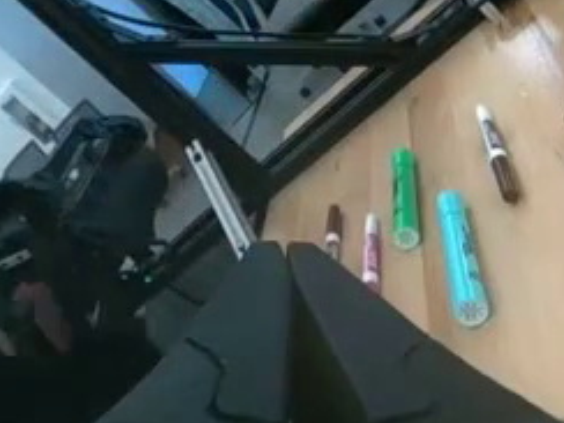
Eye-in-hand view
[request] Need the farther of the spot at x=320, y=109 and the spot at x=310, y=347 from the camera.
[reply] the spot at x=320, y=109
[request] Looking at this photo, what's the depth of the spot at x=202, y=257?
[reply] 888 mm
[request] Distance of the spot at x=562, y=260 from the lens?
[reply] 401 mm
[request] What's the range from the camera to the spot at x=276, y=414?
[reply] 63 mm
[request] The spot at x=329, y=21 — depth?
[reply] 1094 mm
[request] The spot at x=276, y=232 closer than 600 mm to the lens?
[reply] no
